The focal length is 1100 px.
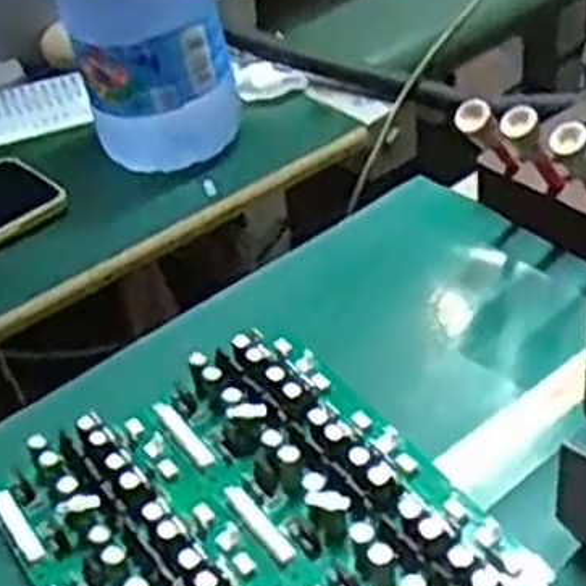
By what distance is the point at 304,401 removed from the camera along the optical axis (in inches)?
20.45

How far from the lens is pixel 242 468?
0.506 meters

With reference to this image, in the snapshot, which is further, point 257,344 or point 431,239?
point 431,239

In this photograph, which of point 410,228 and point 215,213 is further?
point 215,213

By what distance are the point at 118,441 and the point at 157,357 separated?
63mm

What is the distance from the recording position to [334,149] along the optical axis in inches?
30.80

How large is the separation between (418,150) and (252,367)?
0.353 m

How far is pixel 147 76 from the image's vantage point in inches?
28.12

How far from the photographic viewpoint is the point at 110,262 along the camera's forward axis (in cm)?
68.4

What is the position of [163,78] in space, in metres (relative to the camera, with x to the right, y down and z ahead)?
(-0.084, -0.140, 0.715)

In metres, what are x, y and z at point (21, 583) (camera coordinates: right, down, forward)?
(-0.118, 0.127, 0.479)

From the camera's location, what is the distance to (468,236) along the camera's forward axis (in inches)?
24.96

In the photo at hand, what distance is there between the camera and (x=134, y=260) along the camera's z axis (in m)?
0.692

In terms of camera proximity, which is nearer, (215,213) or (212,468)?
(212,468)

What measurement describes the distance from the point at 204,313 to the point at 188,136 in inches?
7.68

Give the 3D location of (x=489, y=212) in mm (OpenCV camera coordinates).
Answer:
(116, -47, 645)

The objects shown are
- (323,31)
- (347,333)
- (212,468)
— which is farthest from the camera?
(323,31)

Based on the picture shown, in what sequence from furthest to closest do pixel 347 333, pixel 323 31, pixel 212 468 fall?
pixel 323 31
pixel 347 333
pixel 212 468

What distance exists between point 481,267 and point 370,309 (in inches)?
2.81

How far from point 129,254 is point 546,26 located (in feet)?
1.596

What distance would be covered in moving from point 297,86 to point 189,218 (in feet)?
0.608

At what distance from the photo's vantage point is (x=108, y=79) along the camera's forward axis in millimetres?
721

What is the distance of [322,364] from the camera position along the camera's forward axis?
1.845 ft
